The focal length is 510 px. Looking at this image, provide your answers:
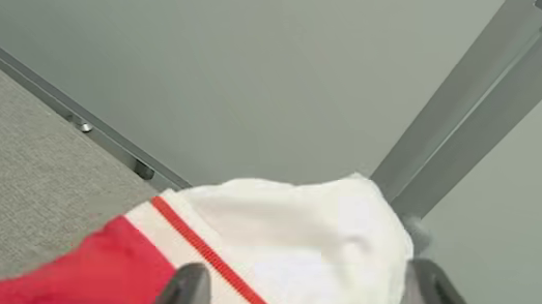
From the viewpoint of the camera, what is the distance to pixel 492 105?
431 mm

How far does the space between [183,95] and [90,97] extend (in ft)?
0.460

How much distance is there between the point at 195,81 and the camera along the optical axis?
0.563 meters

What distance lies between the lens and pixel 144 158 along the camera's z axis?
25.58 inches

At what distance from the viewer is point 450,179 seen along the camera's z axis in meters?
0.481

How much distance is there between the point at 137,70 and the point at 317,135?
21.9 cm

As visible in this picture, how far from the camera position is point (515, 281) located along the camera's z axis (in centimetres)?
49.6

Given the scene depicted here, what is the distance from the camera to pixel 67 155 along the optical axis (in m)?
0.238

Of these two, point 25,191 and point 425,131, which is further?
point 425,131

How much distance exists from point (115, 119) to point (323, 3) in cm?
30.8

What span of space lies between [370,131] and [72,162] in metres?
0.320

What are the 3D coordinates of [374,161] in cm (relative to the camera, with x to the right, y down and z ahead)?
(10.3, 1.1, 50.8)

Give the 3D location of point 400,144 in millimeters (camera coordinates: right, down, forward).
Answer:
(123, -6, 487)

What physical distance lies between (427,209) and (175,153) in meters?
0.300

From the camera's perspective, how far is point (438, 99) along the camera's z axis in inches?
17.73

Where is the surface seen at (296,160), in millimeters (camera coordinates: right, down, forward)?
(28, 11, 550)

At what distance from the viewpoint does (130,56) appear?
587 mm

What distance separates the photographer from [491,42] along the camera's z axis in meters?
0.410

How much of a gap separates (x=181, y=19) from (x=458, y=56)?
27.0 centimetres
